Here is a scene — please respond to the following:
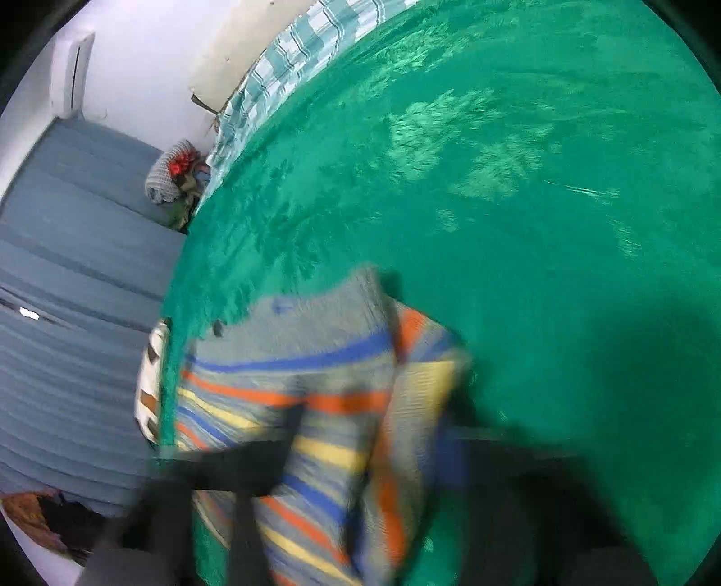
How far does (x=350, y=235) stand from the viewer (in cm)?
17.6

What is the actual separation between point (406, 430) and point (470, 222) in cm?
9.4

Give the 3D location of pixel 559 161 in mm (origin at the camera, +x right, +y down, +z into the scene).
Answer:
(88, -66, 87)

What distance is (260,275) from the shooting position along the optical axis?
0.267 meters

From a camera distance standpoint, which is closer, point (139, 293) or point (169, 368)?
point (169, 368)

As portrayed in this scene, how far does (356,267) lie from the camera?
161mm

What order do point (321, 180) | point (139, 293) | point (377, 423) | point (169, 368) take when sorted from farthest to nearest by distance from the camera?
1. point (139, 293)
2. point (169, 368)
3. point (321, 180)
4. point (377, 423)

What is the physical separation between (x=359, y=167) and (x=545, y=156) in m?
0.139

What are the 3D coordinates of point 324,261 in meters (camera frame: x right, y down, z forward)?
(-0.026, -0.033, 0.189)

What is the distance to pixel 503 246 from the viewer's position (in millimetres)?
102

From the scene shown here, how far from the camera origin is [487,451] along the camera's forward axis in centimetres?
6.1

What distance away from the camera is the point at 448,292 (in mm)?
116

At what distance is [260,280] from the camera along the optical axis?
26.4 centimetres

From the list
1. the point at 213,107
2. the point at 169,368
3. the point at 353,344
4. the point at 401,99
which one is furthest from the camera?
the point at 213,107

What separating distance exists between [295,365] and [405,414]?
0.288 ft

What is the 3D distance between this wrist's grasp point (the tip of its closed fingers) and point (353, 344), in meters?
0.021

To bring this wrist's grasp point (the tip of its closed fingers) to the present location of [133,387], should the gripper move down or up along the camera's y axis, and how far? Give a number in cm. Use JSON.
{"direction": "down", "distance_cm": 53.7}

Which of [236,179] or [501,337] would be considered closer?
[501,337]

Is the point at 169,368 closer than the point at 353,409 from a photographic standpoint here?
No

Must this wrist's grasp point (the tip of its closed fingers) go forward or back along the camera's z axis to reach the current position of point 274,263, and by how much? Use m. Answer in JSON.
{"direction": "forward", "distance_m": 0.121}

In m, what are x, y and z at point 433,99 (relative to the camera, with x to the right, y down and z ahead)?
(0.054, -0.157, 0.159)

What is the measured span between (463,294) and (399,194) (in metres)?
0.080

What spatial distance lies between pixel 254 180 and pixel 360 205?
361mm

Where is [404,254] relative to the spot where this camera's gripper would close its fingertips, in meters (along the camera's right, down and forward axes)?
(0.021, -0.065, 0.010)

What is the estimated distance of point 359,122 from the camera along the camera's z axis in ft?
0.738

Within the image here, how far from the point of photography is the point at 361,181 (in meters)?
0.187

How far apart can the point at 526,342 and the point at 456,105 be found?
157 millimetres
